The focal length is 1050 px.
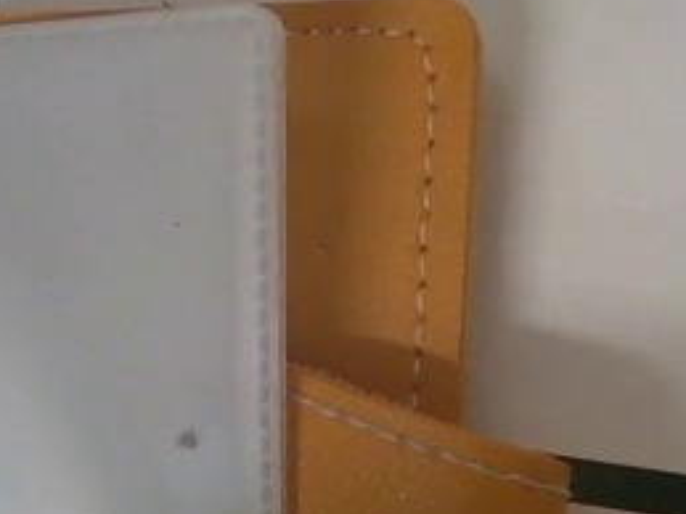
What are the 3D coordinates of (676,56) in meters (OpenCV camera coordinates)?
(0.029, -0.017, 0.096)

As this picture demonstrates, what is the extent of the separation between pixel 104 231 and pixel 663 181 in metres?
0.049

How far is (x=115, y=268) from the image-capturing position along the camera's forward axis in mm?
91

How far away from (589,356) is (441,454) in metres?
0.020

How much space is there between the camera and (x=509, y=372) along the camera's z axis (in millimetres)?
95

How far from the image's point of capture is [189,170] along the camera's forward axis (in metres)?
0.090

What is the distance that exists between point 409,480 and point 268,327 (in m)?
0.017

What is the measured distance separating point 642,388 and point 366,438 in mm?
26

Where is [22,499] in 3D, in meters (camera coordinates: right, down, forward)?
(-0.029, 0.022, 0.093)

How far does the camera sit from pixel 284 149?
9.3cm

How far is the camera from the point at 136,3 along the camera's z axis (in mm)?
111

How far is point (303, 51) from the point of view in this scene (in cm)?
9.4

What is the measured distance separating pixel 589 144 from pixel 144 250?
0.134 feet

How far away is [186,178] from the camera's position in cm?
9.0

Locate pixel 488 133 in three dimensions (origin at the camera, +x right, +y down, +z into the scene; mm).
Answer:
(13, -11, 99)

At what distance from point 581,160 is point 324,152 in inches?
0.92

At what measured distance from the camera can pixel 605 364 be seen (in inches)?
3.65

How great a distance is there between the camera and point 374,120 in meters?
0.091
